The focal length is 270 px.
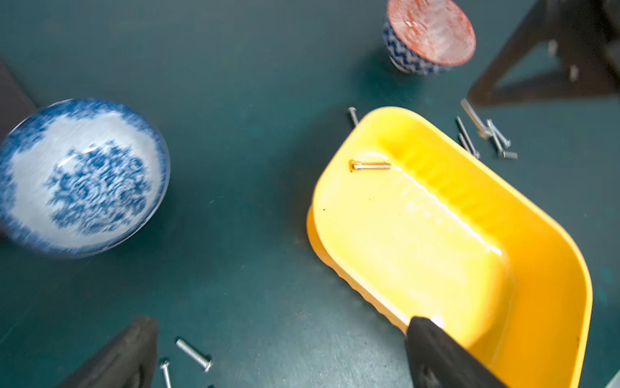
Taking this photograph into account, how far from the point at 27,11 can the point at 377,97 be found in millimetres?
407

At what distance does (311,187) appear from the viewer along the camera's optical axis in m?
0.294

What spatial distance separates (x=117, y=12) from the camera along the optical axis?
0.938ft

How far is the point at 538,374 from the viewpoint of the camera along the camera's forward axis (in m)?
0.259

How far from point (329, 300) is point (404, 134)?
17.5 centimetres

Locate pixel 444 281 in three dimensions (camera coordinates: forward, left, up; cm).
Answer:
(30.3, -13.6, -8.3)

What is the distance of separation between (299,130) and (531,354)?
0.956 ft

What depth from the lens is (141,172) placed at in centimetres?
23.2

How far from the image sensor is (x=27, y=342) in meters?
0.191

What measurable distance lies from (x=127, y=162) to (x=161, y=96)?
0.083m

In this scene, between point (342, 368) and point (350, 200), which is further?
point (350, 200)

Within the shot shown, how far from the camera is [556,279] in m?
0.290

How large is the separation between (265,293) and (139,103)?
0.219m

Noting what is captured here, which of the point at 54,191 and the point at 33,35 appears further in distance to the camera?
the point at 33,35

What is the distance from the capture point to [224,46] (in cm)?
31.4

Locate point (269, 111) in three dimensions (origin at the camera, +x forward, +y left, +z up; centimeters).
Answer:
(30.6, 4.7, 8.9)

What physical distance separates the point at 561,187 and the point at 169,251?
48.6 cm

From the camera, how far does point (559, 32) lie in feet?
0.559

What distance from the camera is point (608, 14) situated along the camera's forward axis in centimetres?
15.8

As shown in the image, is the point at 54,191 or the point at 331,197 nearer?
the point at 54,191

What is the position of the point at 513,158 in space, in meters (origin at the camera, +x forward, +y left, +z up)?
(0.389, -0.266, 0.045)
